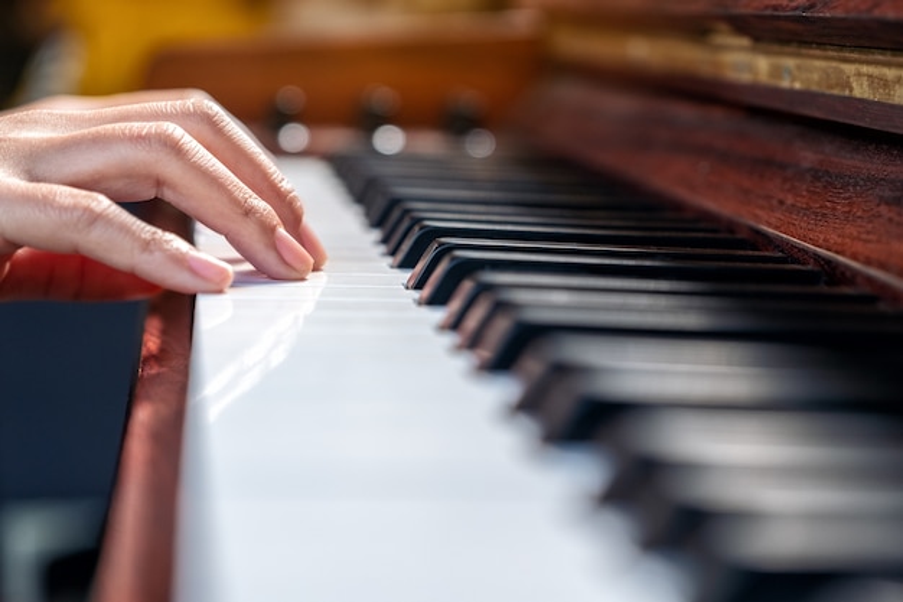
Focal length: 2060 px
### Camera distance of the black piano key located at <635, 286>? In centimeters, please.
around 41.3 centimeters

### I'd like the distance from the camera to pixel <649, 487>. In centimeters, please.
around 31.6 centimeters

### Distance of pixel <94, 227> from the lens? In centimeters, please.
around 43.3 centimeters

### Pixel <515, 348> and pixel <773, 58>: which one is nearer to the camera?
pixel <515, 348>

